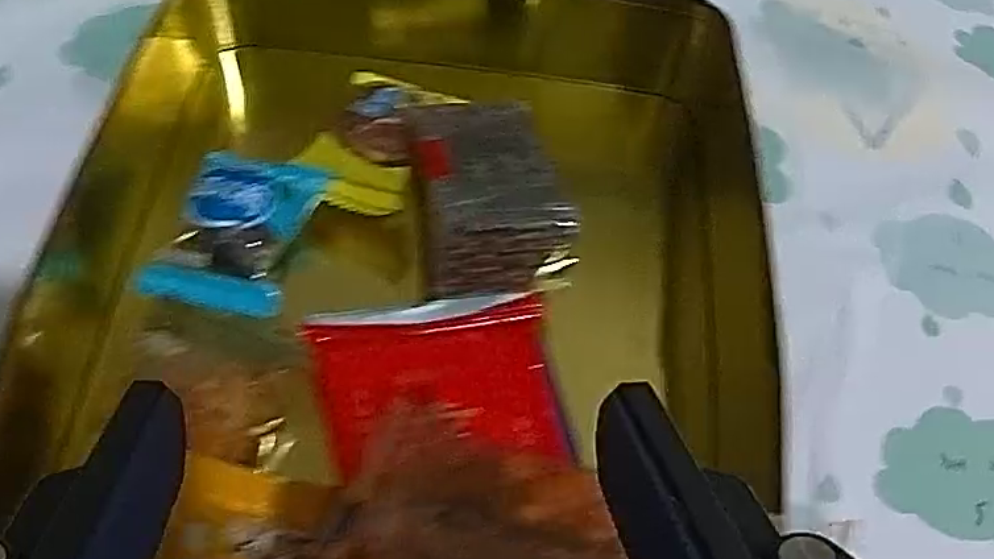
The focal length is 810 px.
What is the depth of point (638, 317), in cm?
22.8
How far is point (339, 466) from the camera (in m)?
0.172
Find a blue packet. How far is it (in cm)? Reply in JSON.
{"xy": [237, 216], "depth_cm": 21.7}
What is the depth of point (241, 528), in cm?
15.6
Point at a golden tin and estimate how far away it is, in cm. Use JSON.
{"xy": [738, 216], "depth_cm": 20.4}
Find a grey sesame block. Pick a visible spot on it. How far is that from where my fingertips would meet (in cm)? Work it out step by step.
Where the fingertips would meet: at (389, 400), depth ≈ 13.1 cm
Grey sesame block: at (495, 203), depth ≈ 20.3 cm
Ahead = object depth − fingertip depth = 20.3 − 13.1 = 7.2 cm
Right of the fingertips ≈ 2.6 cm
Down from the fingertips ≈ -3.1 cm
Total distance = √(ahead² + right² + down²) = √(7.2² + 2.6² + (-3.1)²) = 8.3 cm
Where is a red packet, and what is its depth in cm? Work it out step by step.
Pixel: (435, 388)
Opposite edges: (320, 405), (553, 377)
Apparent span = √((553 − 320)² + (405 − 377)²) = 235 px
Physical span ≈ 5.4 cm
Distance from the camera = focal length × physical span ÷ apparent span = 810 × 5.4 ÷ 235 = 18.6 cm
